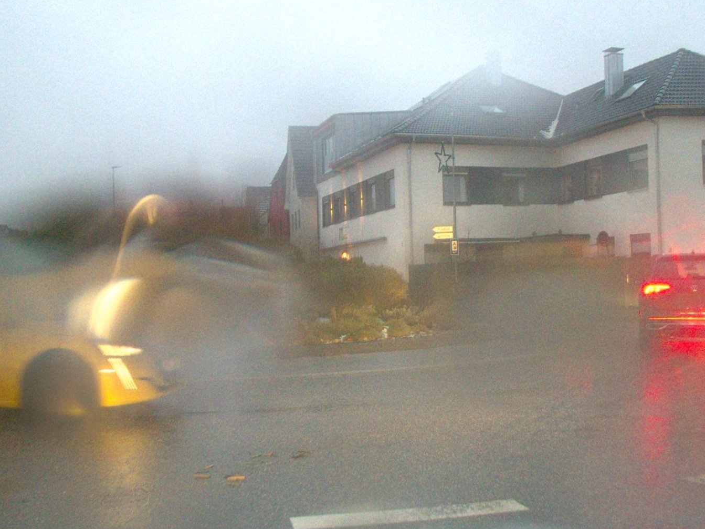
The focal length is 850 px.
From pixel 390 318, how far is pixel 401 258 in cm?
2187

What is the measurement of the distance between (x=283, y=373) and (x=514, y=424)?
14.6ft

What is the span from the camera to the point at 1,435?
8047 mm

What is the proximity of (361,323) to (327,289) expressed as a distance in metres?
0.85

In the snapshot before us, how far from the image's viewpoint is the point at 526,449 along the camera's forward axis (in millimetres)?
6953

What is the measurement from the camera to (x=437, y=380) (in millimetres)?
10814

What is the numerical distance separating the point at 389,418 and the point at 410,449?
1207 millimetres

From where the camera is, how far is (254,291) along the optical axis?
19.5 metres

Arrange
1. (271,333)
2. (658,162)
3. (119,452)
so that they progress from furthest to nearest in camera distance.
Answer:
1. (658,162)
2. (271,333)
3. (119,452)

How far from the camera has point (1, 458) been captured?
7.28m

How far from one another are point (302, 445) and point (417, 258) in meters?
31.2

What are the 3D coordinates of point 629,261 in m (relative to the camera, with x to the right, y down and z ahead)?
(10.86, -0.10, 32.84)

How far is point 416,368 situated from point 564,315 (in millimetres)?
19577

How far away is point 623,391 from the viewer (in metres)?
9.69

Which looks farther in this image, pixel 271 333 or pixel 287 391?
pixel 271 333

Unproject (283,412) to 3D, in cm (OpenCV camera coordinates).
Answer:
(-71, 145, 876)

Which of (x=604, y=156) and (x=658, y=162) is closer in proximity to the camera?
(x=658, y=162)

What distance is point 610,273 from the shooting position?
33.0m

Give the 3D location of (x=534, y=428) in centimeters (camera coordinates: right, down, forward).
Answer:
(167, 143, 770)

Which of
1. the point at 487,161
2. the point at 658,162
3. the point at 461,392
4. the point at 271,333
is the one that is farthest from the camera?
the point at 487,161

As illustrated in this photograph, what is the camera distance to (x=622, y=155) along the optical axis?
35.4 meters

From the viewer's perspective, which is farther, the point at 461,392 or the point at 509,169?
the point at 509,169

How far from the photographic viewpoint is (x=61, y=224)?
52.0 feet
